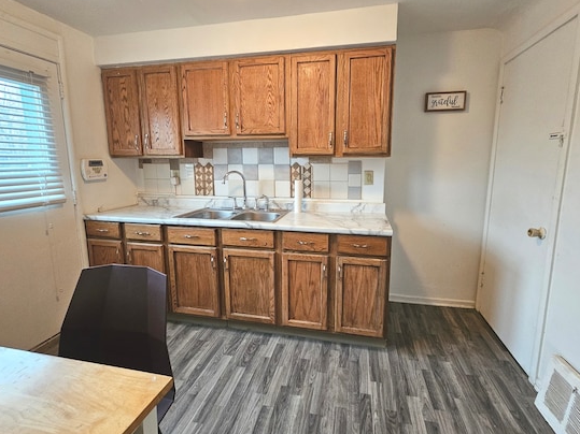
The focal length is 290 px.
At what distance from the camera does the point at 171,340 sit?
226cm

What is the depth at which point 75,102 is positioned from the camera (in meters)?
2.28

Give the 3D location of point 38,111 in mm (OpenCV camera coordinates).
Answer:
(-1716, -729, 1998)

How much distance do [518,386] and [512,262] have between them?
756 mm

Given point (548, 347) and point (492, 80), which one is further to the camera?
point (492, 80)

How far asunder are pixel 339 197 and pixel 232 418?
5.51 feet

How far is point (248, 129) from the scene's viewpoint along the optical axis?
226 centimetres

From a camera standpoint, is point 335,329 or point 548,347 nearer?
point 548,347

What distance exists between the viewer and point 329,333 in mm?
2190

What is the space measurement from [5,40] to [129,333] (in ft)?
6.66

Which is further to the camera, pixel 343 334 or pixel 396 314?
pixel 396 314

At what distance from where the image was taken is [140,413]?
2.31 ft

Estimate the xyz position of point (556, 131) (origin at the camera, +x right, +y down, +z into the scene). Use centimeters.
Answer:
(146, -47, 153)

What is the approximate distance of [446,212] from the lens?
251 centimetres

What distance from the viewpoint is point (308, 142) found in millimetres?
2174

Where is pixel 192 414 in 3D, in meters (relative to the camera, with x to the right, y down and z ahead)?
(-0.51, 1.04, 1.61)

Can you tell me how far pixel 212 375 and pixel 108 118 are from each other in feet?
7.40

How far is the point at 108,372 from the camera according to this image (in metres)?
0.83

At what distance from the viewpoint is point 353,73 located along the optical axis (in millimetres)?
2003

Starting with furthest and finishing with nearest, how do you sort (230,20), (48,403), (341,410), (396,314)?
(396,314)
(230,20)
(341,410)
(48,403)

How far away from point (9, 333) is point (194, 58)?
2.28 meters

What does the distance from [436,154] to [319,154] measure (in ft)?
3.53

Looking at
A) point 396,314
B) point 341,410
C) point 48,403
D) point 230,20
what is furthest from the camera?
point 396,314
